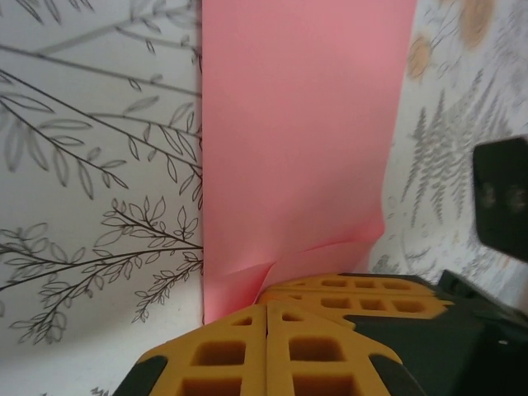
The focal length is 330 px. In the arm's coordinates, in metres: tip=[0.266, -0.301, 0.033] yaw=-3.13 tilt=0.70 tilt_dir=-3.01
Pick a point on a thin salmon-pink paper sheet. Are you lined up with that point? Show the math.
Thin salmon-pink paper sheet: pixel (303, 74)
Where the gripper would land if lowered straight down: (223, 282)
Offset right in the image ≈ 0.034 m
Offset up in the image ≈ 0.066 m
Image right, in the arm's axes = (cos(yaw), sin(yaw)) = (cos(-3.13), sin(-3.13)) = (-1.000, -0.012)
Image up, in the arm's axes = (-sin(yaw), cos(yaw)) = (0.012, -1.000)
Move = offset right × image right + offset up × image up = 0.034 × (-1.000, -0.012) + 0.066 × (0.012, -1.000) = (-0.033, -0.066) m
Target = tip + move = (0.266, -0.301) + (-0.033, -0.066) = (0.233, -0.367) m
Length of the move = √((-0.033)² + (-0.066)²) = 0.074 m
Lined up (within 0.02 m)? 0.074 ≥ 0.02, so no
